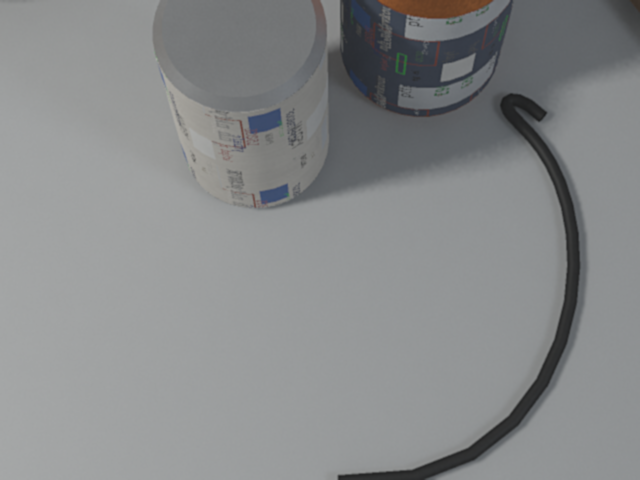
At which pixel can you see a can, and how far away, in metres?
[247, 93], 0.536 metres

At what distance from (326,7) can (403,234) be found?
4.59 inches

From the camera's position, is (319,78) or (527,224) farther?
(527,224)

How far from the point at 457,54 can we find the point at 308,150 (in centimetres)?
7.3

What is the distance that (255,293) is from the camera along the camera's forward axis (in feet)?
2.098

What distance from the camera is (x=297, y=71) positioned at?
21.18 inches

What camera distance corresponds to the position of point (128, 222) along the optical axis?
0.650 metres

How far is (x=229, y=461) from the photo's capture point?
61.8 cm

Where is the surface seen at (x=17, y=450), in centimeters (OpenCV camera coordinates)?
(-12.9, 9.0, 62.0)

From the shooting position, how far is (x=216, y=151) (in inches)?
23.00

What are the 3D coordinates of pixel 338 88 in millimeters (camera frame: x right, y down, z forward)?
(9, -70, 668)

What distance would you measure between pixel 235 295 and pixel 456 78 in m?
0.135

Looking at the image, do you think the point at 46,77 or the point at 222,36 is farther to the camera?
the point at 46,77

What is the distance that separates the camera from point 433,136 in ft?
2.166

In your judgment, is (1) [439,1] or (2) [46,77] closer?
(1) [439,1]

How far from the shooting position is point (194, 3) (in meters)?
0.547

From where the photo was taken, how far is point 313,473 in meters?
0.616

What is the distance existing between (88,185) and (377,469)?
7.16 inches
